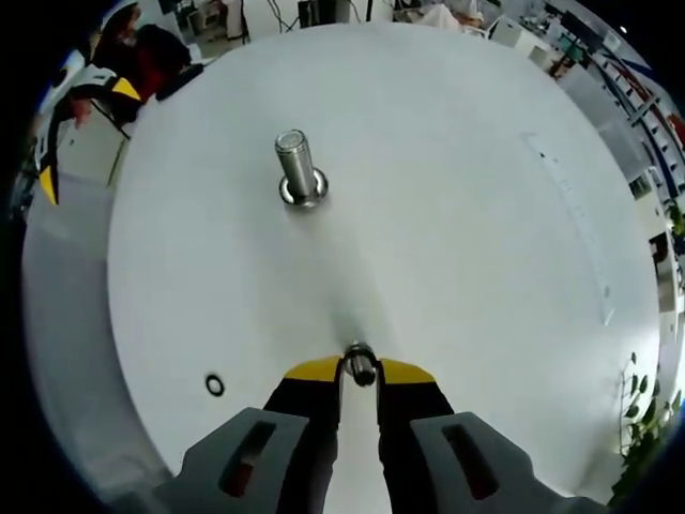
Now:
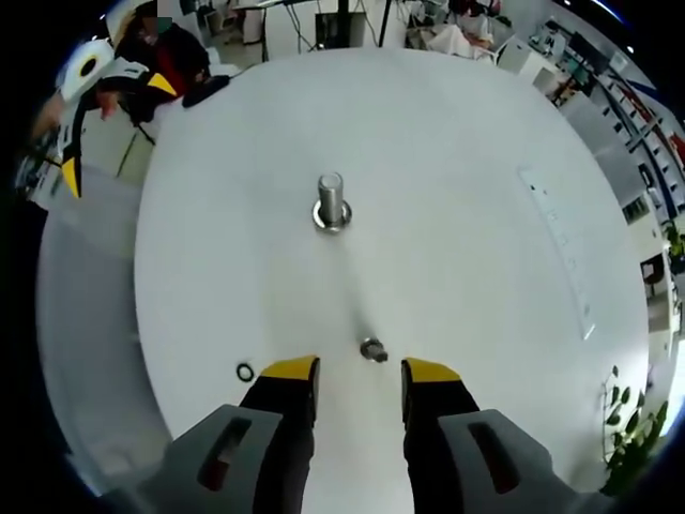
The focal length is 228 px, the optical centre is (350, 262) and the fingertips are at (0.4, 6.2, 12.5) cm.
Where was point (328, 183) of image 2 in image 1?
[285, 142]
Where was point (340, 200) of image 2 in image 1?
[309, 166]
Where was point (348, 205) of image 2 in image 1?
[323, 174]
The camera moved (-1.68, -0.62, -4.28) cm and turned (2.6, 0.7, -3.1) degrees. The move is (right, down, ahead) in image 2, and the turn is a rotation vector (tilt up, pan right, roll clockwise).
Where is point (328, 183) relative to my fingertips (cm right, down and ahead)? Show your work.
Same point in image 1: (285, 142)
Lens distortion: too large to triangulate
Estimated depth ≈ 15.9 cm
Right of the camera ≈ -1.6 cm
Down from the camera ≈ -5.7 cm
From the fingertips = (right, down, depth) - fingertips = (-1.6, -5.7, 15.9) - (0.4, 6.2, 12.5) = (-2.0, -11.9, 3.4) cm
Between the fingers? no
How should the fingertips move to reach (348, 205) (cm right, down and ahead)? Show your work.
Same point in image 1: (323, 174)
Lens distortion: small
Without the rotation = (323, 174) rotated by (-2.6, -0.7, 3.1) degrees = (325, 184)
Parallax in x = 325 - 348 = -23 px
Pixels from centre = 325 - 350 = -25 px
Depth = (focal length · move right - pixels from centre · move ahead) / parallax = (228 · (-1.68) - (-25) · (-4.28)) / (-23) = (-383.04 - 107) / (-23) = -490.04 / (-23) = 21.3 cm
Right of the camera = (x - centre x) · depth / focal length = (348 - 350) · 21.3 / 228 = -0.2 cm
Down from the camera = (y - centre y) · depth / focal length = (205 - 262) · 21.3 / 228 = -5.3 cm
From the fingertips = (right, down, depth) - fingertips = (-0.2, -5.3, 21.3) - (0.4, 6.2, 12.5) = (-0.6, -11.5, 8.8) cm
Between the fingers? no
